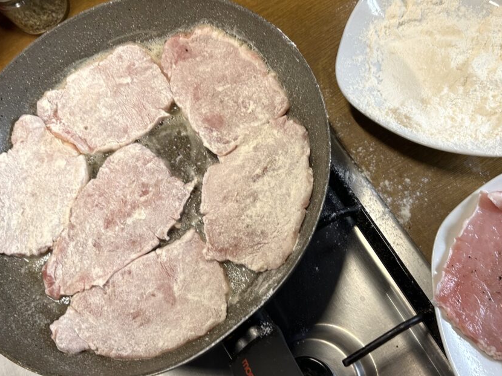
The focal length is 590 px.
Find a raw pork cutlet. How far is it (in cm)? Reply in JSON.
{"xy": [147, 304], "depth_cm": 45.5}
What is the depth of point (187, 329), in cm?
44.3
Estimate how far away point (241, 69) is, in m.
0.491
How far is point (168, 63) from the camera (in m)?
0.503
